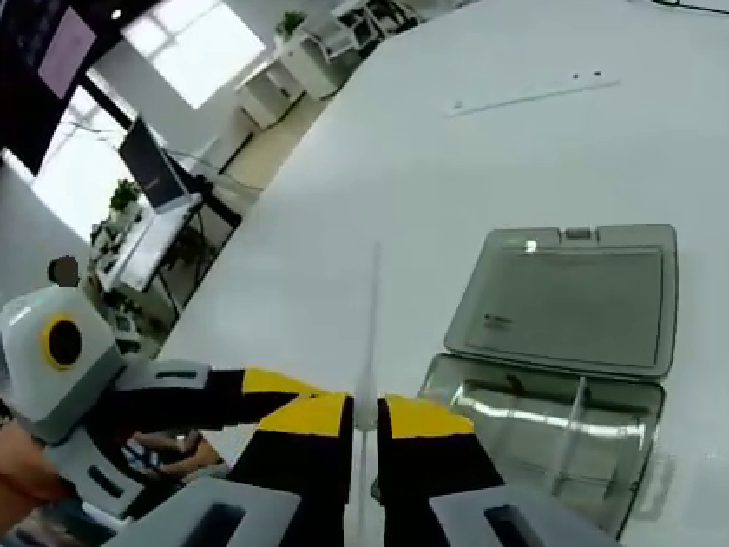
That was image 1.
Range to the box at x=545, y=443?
about 0.205 metres
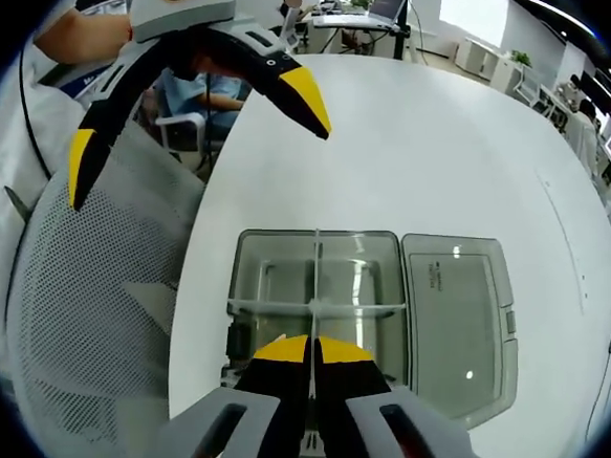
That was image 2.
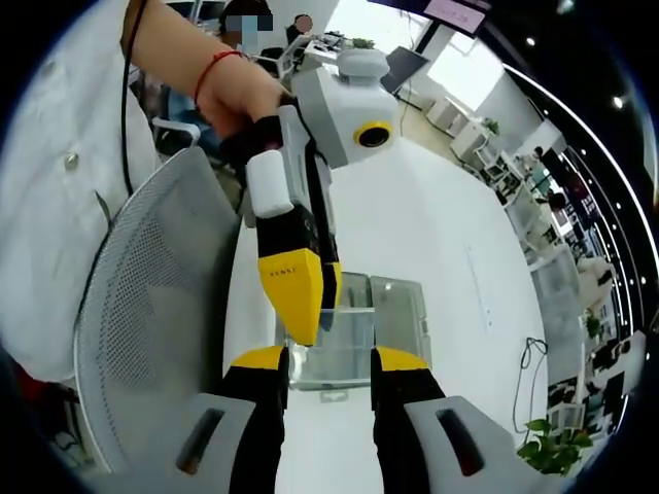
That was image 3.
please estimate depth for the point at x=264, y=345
about 0.258 metres
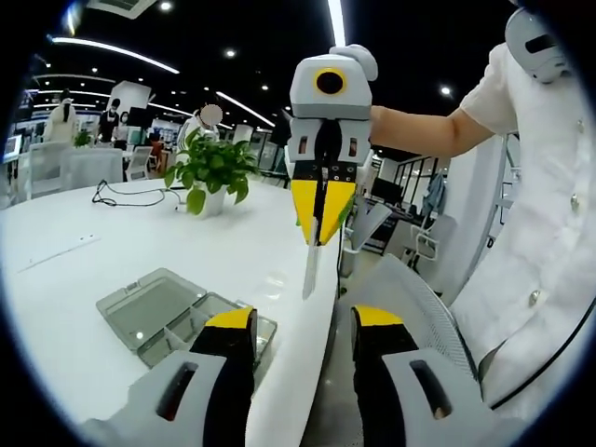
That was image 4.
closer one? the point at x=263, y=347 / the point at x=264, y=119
the point at x=263, y=347
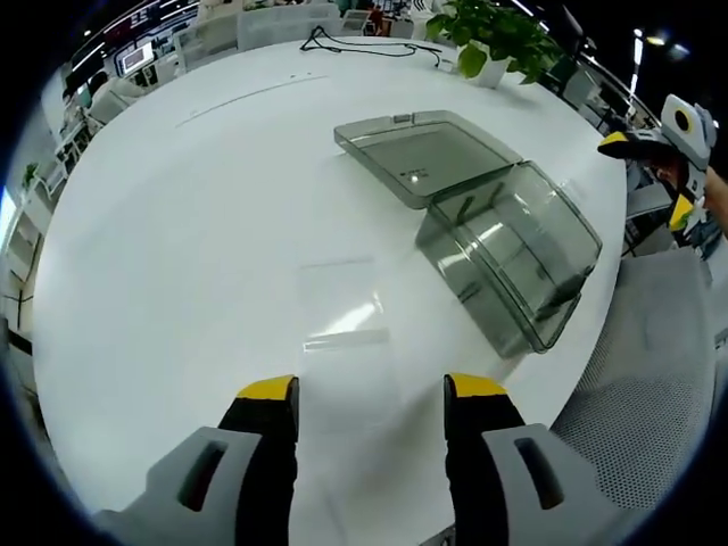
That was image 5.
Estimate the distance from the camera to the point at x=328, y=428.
about 0.113 metres
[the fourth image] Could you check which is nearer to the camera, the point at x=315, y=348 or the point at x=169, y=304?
the point at x=169, y=304
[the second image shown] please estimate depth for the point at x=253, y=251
about 0.163 metres
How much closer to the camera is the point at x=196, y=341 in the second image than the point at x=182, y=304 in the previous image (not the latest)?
0.072 metres
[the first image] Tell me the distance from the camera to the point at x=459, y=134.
about 0.469 metres
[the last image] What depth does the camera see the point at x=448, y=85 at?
about 0.374 metres
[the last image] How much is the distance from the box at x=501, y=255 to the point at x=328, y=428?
about 0.180 metres
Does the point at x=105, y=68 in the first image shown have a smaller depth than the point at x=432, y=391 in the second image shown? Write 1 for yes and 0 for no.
0
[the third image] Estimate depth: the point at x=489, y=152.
about 2.438 metres
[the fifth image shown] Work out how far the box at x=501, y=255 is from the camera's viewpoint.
about 0.178 metres
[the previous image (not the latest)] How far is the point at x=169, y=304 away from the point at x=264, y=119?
about 5.816 metres
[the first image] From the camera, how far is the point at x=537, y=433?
about 0.213 metres
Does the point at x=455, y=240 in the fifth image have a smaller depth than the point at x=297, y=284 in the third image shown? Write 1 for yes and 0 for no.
0
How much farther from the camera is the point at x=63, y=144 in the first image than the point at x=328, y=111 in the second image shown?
2.888 metres
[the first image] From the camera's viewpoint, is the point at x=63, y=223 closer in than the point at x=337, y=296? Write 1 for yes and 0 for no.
0
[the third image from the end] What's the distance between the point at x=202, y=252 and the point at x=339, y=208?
about 0.266 metres
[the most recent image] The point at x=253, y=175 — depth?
about 0.190 metres
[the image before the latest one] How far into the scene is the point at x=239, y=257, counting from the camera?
about 0.466 metres
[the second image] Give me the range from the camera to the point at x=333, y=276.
about 0.181 metres
